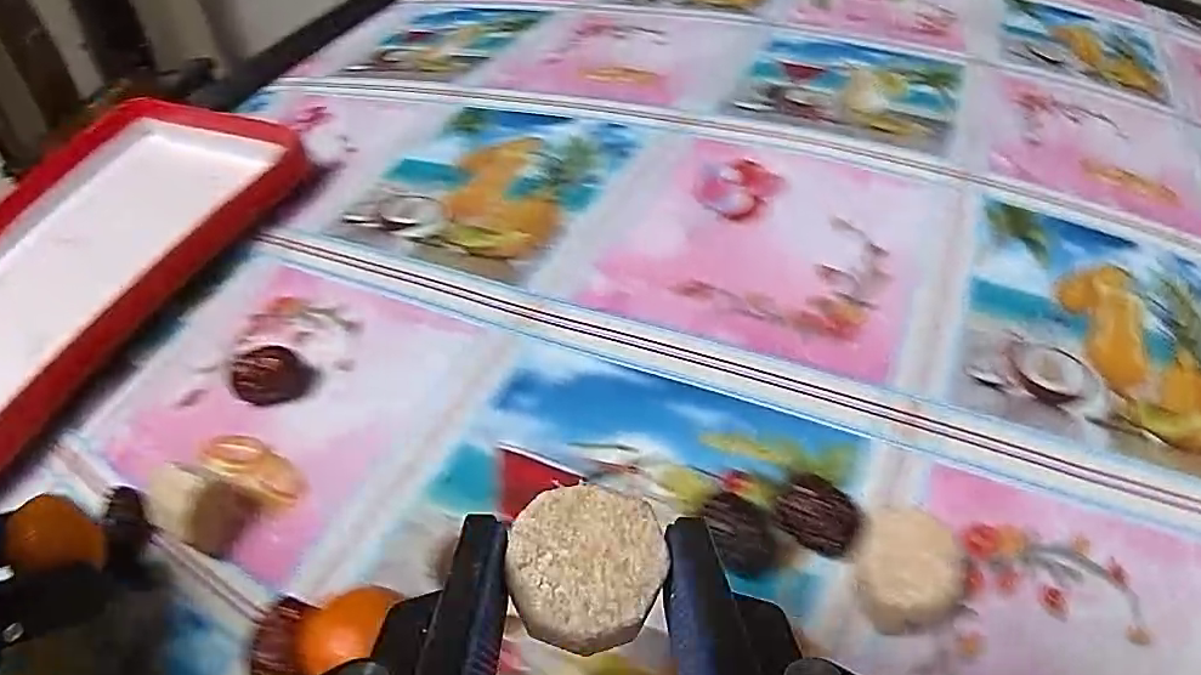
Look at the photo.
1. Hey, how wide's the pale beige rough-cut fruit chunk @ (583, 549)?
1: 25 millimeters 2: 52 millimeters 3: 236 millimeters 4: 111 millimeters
1
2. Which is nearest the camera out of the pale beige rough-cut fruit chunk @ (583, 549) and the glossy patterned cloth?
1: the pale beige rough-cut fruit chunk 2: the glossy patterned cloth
1
